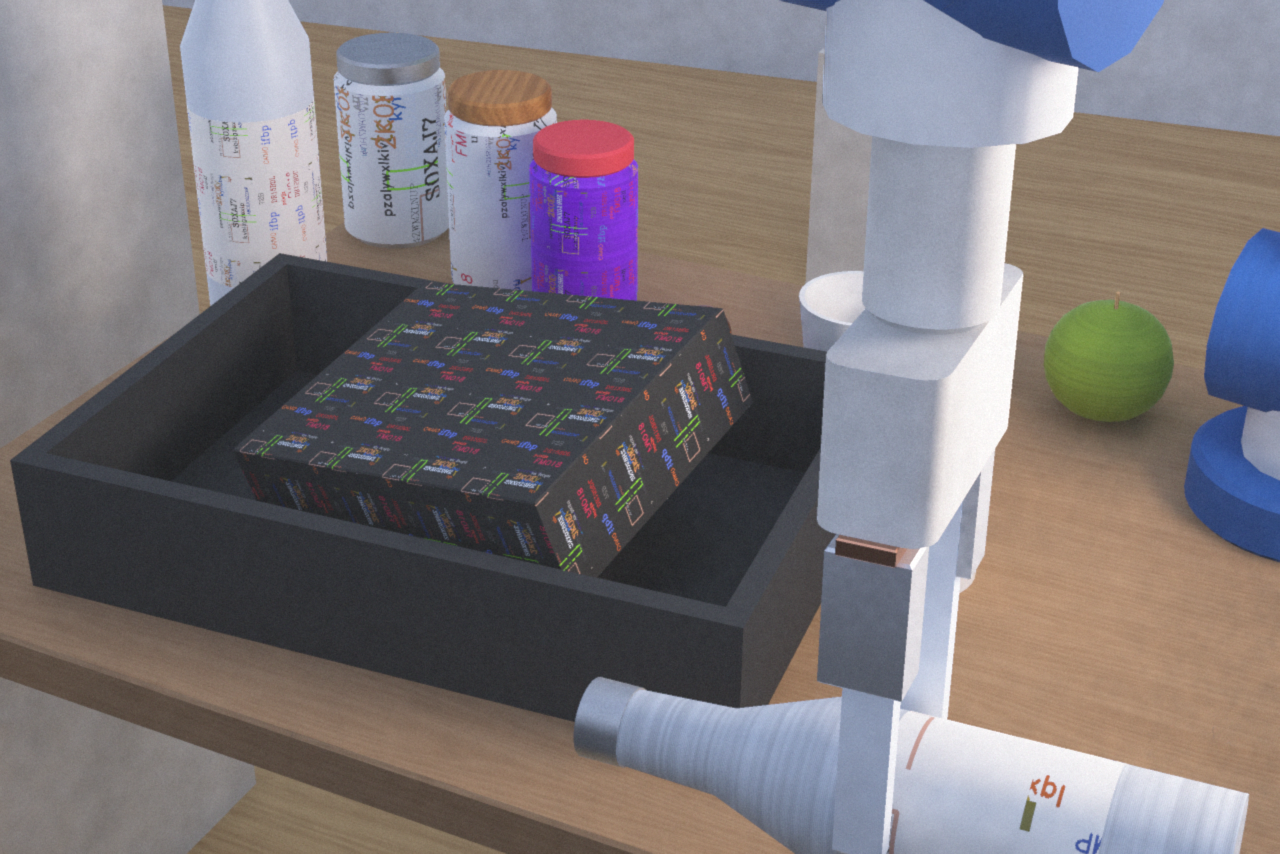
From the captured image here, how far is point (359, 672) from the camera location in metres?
0.922

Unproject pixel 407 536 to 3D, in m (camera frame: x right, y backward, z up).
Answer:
(-0.108, -0.888, -0.051)

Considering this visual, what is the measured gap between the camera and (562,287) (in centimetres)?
119.5

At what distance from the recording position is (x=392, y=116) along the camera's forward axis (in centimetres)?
128.6

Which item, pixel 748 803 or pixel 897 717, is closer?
pixel 897 717

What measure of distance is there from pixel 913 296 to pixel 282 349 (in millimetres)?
659

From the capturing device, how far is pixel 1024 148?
3231 millimetres

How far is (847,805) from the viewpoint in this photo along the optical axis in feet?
2.066

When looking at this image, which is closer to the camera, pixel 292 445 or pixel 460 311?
pixel 292 445

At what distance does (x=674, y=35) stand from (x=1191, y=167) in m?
0.976

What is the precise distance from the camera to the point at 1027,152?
3.216 m

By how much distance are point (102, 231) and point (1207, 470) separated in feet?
2.739

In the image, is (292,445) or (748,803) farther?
(292,445)

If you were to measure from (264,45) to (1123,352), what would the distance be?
1.730 ft

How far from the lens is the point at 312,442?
0.966 m

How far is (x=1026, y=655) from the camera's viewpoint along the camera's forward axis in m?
0.938

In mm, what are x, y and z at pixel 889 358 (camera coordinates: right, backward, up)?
(72, -557, 20)
